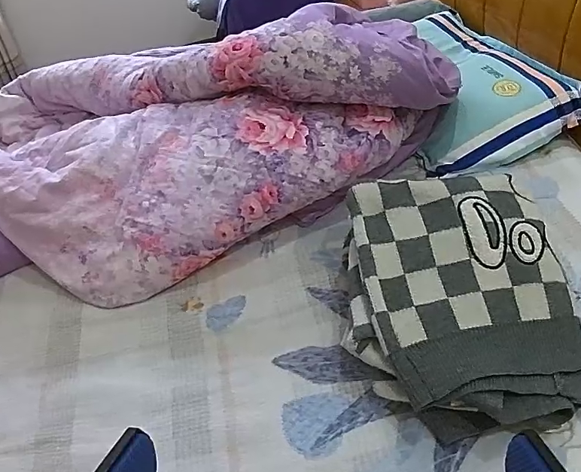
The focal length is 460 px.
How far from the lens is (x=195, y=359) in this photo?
23.05 inches

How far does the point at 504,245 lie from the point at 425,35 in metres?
0.768

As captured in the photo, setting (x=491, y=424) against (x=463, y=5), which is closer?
(x=491, y=424)

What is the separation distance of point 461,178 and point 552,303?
0.195 m

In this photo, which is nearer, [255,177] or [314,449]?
[314,449]

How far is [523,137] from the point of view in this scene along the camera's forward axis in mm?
759

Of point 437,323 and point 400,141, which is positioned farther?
point 400,141

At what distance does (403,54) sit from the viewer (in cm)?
66.8

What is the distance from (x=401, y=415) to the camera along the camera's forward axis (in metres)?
0.480

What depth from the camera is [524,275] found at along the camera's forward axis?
492 millimetres

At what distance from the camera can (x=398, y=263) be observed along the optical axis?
52.6cm

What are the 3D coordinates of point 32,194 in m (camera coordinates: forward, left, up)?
(0.727, 0.450, 0.088)

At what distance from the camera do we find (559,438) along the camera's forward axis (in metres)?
0.414

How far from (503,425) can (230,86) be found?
2.092 ft

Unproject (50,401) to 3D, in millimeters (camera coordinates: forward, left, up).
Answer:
(564, 344, -218)

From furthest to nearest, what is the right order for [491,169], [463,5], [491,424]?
[463,5] → [491,169] → [491,424]

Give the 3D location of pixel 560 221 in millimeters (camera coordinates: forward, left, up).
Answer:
(657, -428, 37)

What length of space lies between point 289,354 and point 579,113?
695mm

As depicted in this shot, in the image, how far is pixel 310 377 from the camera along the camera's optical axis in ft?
1.765

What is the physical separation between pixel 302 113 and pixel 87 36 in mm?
2969

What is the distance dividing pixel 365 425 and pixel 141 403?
0.932 ft

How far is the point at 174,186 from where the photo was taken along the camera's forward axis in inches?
27.00

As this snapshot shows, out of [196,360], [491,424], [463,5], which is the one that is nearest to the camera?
[491,424]
